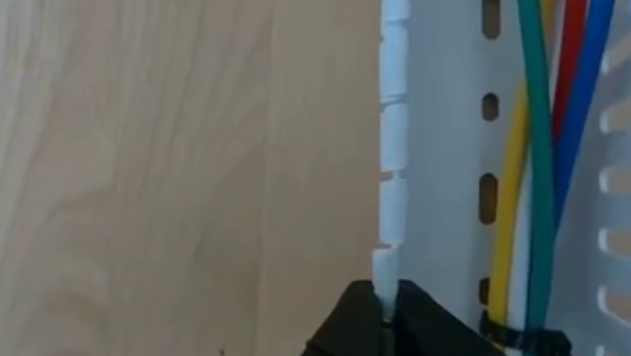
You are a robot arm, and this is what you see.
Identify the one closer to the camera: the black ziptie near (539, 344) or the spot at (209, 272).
black ziptie near (539, 344)
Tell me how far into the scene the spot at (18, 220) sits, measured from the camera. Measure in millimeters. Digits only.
147
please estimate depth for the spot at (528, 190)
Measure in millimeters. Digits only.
125
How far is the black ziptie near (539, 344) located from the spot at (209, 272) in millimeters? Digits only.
89
